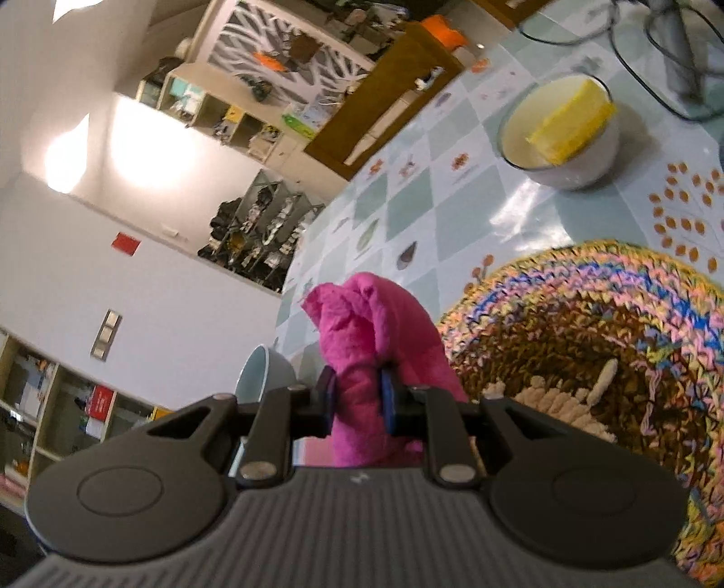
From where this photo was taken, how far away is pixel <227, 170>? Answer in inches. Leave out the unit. 107.6
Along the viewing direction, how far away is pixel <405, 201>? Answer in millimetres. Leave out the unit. 495
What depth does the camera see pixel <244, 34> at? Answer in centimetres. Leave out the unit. 195.2
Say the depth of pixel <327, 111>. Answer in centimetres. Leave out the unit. 242.7
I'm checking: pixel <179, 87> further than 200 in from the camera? No.
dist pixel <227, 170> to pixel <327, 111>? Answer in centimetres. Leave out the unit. 103.9
